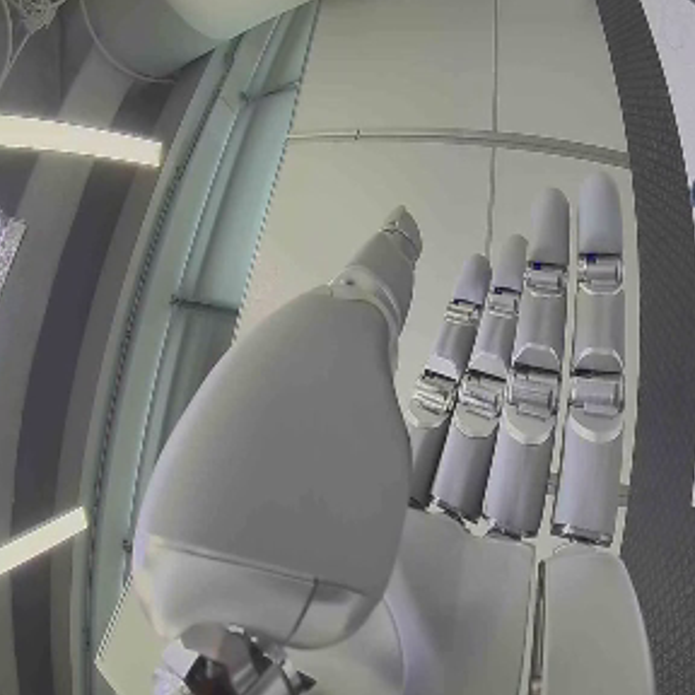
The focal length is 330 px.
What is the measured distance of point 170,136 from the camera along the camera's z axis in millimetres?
1553

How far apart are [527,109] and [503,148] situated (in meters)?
0.180

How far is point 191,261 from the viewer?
69.83 inches

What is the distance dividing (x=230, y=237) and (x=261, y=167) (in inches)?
13.79

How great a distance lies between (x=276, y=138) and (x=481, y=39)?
1.117 m

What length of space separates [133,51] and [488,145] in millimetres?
2071

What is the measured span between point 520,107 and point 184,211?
1.748 metres

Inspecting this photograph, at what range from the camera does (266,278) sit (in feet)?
4.397

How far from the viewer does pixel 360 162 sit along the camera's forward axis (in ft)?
4.042

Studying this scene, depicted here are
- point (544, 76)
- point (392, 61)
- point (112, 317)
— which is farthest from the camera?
point (112, 317)

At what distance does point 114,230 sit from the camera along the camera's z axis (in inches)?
64.48

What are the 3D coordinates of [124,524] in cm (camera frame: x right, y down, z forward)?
(-139.2, 90.4, 168.6)

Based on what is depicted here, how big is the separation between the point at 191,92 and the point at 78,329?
1.291 m

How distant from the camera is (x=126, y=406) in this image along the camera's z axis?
1633mm

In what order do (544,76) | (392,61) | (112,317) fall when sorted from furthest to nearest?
(112,317) > (392,61) > (544,76)

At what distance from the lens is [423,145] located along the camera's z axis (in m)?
1.127

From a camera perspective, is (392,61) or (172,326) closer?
(392,61)

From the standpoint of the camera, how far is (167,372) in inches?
69.30

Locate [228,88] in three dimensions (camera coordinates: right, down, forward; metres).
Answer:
(-0.746, -1.250, 1.673)

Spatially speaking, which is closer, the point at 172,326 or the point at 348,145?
the point at 348,145

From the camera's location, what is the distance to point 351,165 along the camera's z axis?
124.8 cm

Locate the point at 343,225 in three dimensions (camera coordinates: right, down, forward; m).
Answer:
(-0.016, -0.376, 1.223)
